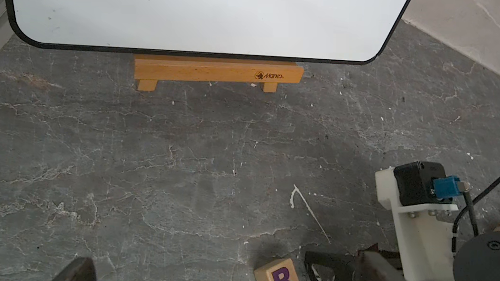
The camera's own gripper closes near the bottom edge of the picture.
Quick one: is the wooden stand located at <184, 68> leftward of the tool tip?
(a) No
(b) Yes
b
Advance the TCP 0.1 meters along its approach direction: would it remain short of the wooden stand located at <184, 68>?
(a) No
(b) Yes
b
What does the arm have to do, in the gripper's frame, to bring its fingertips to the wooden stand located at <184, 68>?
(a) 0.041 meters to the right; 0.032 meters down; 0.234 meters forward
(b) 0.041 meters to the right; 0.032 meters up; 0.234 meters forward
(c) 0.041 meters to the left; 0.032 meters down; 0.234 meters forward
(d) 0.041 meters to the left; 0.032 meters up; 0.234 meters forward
c
